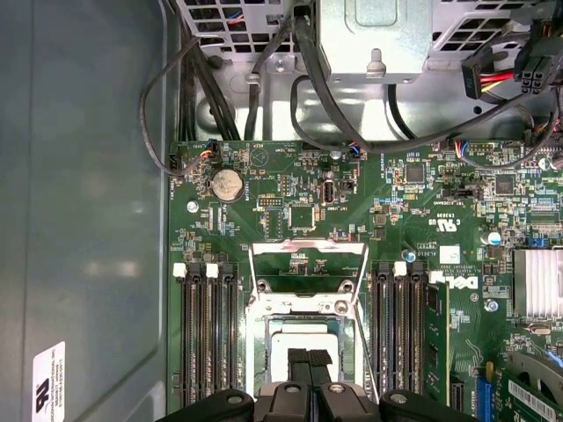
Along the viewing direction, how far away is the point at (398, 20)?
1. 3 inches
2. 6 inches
2

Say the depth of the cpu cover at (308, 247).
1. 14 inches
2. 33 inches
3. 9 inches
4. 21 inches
3

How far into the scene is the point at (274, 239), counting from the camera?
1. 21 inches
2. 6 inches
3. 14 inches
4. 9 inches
4

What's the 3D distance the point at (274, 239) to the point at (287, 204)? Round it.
1 inch.

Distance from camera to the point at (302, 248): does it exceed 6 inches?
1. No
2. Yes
2

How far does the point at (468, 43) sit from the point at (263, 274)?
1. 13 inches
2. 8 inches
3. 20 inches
2

